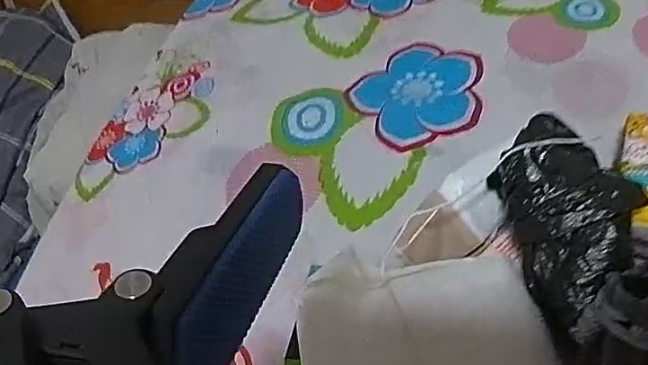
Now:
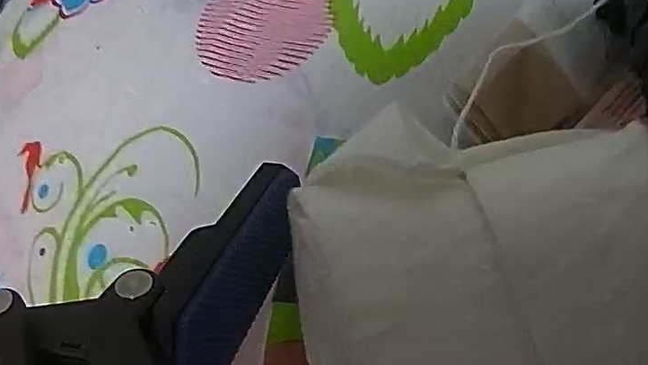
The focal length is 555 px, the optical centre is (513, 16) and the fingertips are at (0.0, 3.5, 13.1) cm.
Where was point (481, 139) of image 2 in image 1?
[404, 264]
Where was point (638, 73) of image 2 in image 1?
[514, 223]
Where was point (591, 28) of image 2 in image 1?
[488, 194]
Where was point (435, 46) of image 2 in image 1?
[391, 205]
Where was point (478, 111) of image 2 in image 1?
[412, 250]
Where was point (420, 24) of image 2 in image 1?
[381, 190]
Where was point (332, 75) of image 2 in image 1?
[321, 224]
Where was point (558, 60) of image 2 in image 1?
[463, 216]
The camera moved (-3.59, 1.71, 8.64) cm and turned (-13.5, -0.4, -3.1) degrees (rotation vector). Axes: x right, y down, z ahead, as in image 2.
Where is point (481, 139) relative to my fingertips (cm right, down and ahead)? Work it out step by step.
In image 1: (404, 264)
Lens distortion: too large to triangulate
Depth ≈ 15.2 cm
Right of the camera = (x - centre x) * depth / focal length = (481 - 513) * 15.2 / 555 = -0.9 cm
Down from the camera = (y - centre y) * depth / focal length = (139 - 16) * 15.2 / 555 = 3.4 cm
Offset = (right, down, depth) - fingertips = (-0.9, 3.4, 15.2) - (0.0, 3.5, 13.1) = (-0.9, -0.1, 2.1) cm
Is that point where the fingertips would close? no
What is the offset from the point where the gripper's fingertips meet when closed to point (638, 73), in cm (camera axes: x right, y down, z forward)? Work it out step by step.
In image 1: (514, 223)
Lens distortion: small
With the camera's turn undone = (514, 223) rotated by (13.5, 0.4, 3.1) degrees = (511, 84)
Shift in x = 511 - 638 = -127 px
Pixels from centre = 511 - 513 = -2 px
Depth = (focal length * move right - pixels from centre * move ahead) / shift = (555 * (-3.59) - (-2) * 8.64) / (-127) = (-1992.45 - (-17.28)) / (-127) = -1975.17 / (-127) = 15.6 cm
Right of the camera = (x - centre x) * depth / focal length = (638 - 513) * 15.6 / 555 = 3.5 cm
Down from the camera = (y - centre y) * depth / focal length = (73 - 16) * 15.6 / 555 = 1.6 cm
Offset = (right, down, depth) - fingertips = (3.5, 1.6, 15.6) - (0.0, 3.5, 13.1) = (3.5, -1.9, 2.5) cm
Is that point where the fingertips would close? no
